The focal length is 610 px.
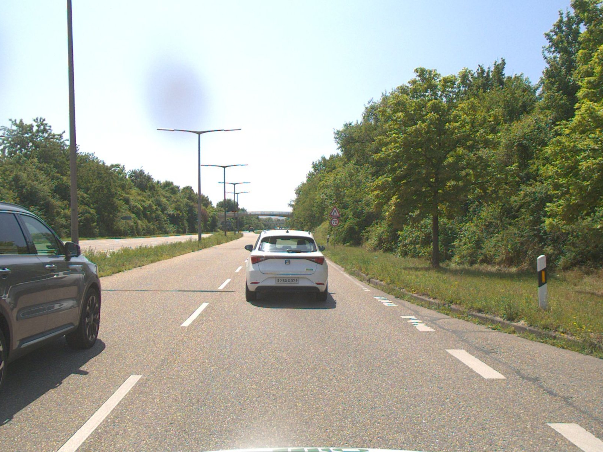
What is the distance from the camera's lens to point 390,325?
9.74 m

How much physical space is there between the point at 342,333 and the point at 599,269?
1275cm

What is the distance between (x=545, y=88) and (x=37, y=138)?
69.0 meters

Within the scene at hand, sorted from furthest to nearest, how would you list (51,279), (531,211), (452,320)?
1. (531,211)
2. (452,320)
3. (51,279)

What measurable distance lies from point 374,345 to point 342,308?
3723 mm

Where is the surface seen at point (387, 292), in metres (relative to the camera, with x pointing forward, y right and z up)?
(14.84, 2.09, -1.53)

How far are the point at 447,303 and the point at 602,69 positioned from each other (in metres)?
6.09

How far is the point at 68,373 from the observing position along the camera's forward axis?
637cm

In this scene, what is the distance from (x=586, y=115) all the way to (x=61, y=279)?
11552mm

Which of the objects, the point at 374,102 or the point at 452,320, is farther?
the point at 374,102

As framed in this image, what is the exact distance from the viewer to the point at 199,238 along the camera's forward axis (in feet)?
161

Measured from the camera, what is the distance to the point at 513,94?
132ft

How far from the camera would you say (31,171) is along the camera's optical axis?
6565 centimetres

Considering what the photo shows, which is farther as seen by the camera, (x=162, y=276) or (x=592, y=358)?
(x=162, y=276)

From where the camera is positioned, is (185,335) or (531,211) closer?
(185,335)

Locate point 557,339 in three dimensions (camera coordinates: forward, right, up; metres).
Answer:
(8.36, 3.47, -1.48)

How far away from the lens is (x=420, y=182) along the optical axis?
21.4 metres

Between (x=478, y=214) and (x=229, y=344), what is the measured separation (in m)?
21.6

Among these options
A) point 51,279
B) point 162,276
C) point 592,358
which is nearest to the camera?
point 51,279

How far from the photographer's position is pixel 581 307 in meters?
9.41

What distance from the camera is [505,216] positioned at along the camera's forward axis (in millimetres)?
25436

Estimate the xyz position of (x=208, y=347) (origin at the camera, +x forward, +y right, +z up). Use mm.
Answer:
(7785, -1190, -1490)

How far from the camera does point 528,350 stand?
25.9 ft
